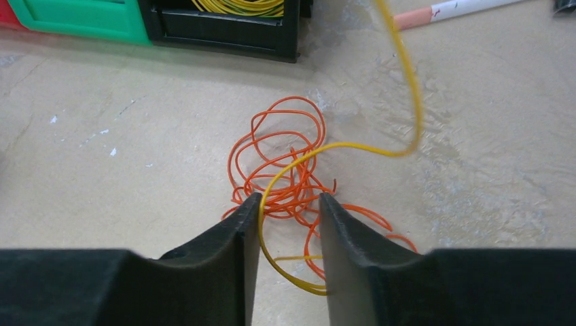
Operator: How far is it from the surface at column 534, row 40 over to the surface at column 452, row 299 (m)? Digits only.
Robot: 0.281
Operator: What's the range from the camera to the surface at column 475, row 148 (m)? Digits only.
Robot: 0.219
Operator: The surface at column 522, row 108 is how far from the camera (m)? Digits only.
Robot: 0.219
